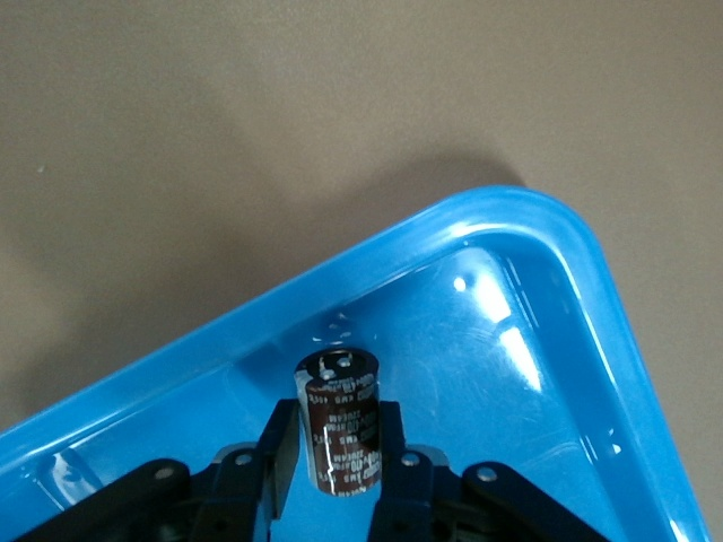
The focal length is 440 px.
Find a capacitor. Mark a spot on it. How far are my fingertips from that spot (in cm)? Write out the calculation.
Where the fingertips would meet: at (337, 441), depth ≈ 16.4 cm
Capacitor: at (337, 386), depth ≈ 14.5 cm
Ahead = object depth - fingertip depth = 14.5 - 16.4 = -1.9 cm
Right of the fingertips ≈ 0.1 cm
Down from the fingertips ≈ -2.6 cm
Distance = √(ahead² + right² + down²) = √((-1.9)² + 0.1² + (-2.6)²) = 3.2 cm
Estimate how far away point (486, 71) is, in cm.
14.4
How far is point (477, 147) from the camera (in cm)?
15.2
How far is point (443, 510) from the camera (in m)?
0.106
